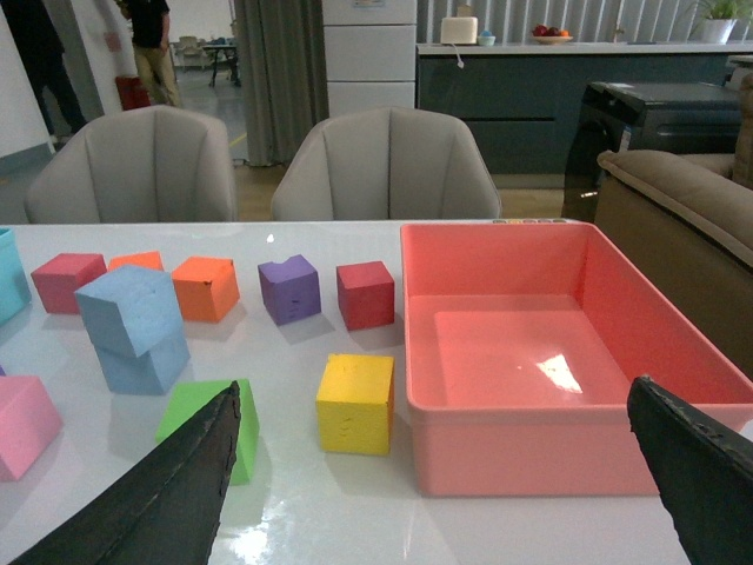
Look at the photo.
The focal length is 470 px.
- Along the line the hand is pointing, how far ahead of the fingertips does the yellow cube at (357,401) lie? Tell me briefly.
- Approx. 20.8 cm.
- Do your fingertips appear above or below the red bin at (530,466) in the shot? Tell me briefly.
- The fingertips appear above the red bin at (530,466) in the shot.
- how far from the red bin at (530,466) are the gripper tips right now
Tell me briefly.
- approx 28.9 cm
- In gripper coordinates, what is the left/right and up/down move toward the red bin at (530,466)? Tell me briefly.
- Shift 10.5 cm right and 21.8 cm down.
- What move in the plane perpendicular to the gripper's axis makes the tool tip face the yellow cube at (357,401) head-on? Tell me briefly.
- Translate 2.5 cm left and 20.1 cm down.
